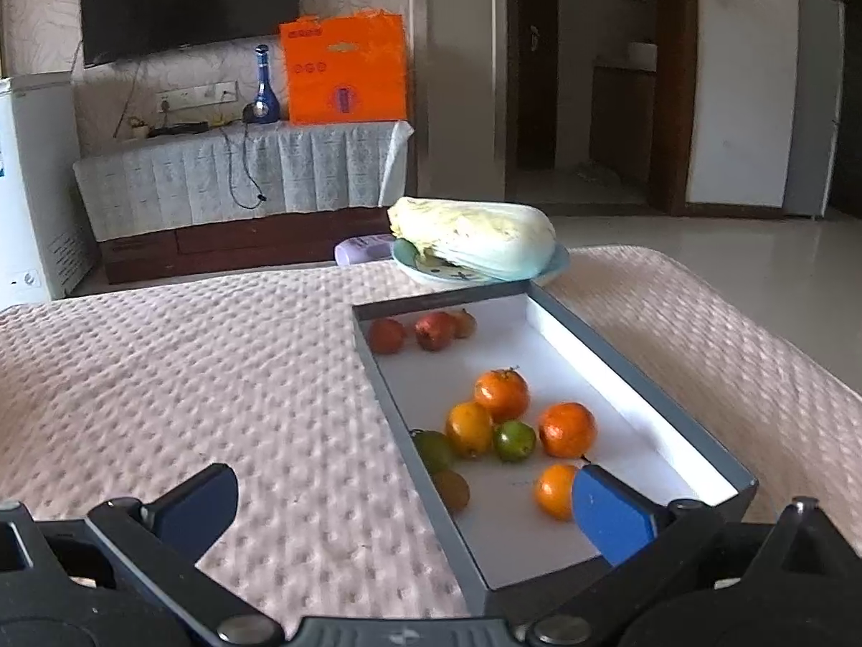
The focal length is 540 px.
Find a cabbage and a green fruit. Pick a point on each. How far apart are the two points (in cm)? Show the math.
Cabbage: at (493, 239), depth ≈ 55.5 cm
Green fruit: at (513, 437), depth ≈ 32.9 cm
Gap in the image plane ≈ 17.1 cm
Depth gap = 55.5 - 32.9 = 22.6 cm
Straight-line distance = sqrt(gap in the image plane^2 + depth gap^2) = sqrt(17.1^2 + 22.6^2) = 28.3 cm
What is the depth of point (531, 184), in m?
2.939
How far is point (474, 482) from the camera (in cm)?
32.4
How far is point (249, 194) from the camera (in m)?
1.760
